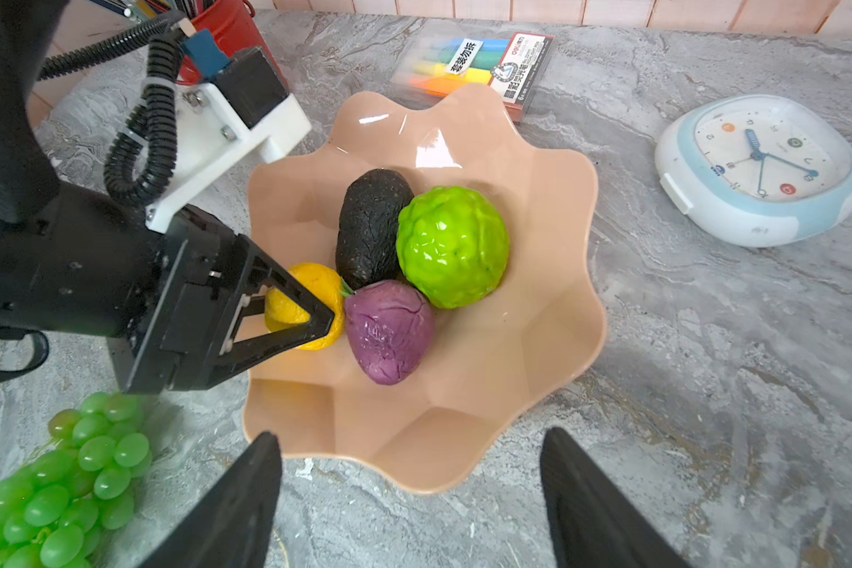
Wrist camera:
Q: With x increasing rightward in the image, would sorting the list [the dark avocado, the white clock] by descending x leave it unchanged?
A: No
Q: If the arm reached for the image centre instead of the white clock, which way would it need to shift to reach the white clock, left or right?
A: Right
